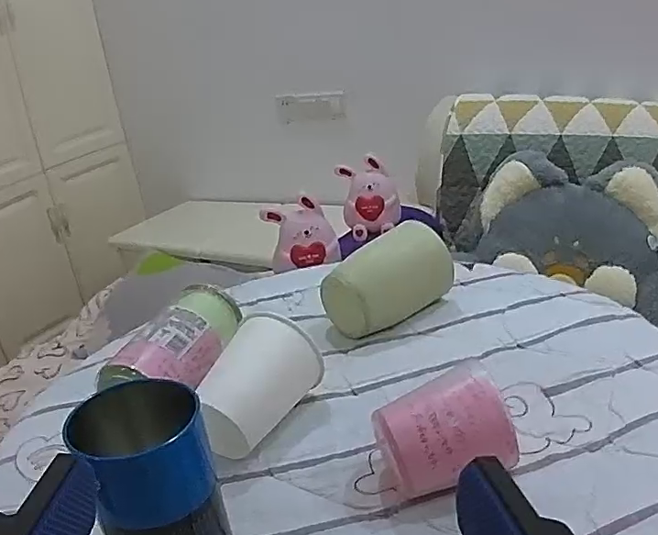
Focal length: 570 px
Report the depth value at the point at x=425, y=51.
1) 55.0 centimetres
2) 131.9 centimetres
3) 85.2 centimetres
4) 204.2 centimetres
2)
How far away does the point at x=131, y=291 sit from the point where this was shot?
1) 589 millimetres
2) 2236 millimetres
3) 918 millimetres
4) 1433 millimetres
4)
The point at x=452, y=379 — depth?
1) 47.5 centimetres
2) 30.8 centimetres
2)
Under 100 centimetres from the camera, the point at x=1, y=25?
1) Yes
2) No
2)
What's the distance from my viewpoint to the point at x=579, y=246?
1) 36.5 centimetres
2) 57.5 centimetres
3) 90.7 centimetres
3)
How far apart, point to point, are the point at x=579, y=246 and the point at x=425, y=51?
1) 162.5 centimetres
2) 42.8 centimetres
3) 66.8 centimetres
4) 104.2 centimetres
3)
